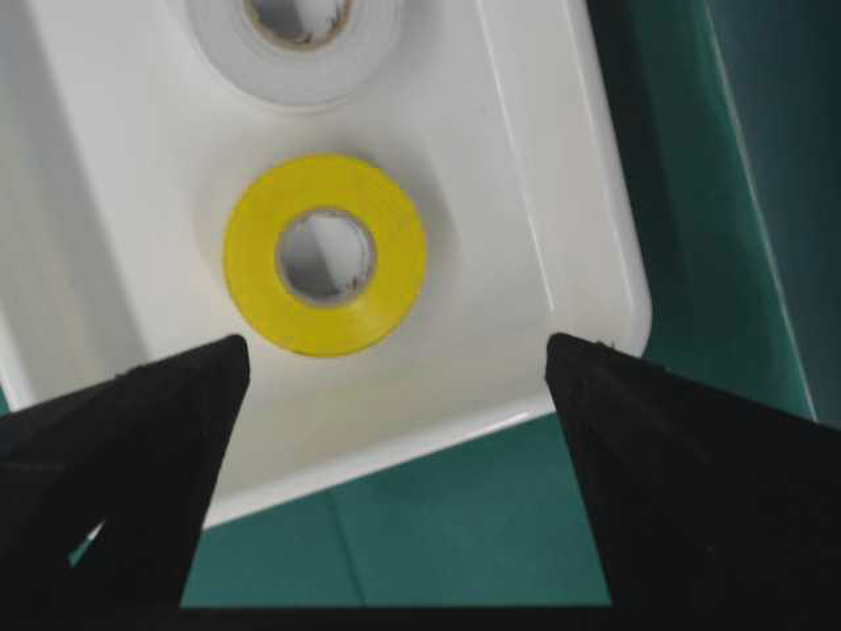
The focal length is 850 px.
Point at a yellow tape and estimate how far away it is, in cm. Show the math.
Location: (325, 180)
Opposite edges: (224, 255), (425, 255)
Span in pixels = 425 - 224 = 201 px
Actual span ≈ 7.2 cm
Distance from the camera = focal length × actual span / span in pixels = 850 × 7.2 / 201 = 30.4 cm
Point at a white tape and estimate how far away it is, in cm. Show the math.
Location: (308, 69)
Opposite edges: (204, 54), (386, 54)
Span in pixels = 386 - 204 = 182 px
Actual span ≈ 6.3 cm
Distance from the camera = focal length × actual span / span in pixels = 850 × 6.3 / 182 = 29.4 cm
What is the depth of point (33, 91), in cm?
29.5
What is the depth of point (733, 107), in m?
0.35
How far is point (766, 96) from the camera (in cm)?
34.8
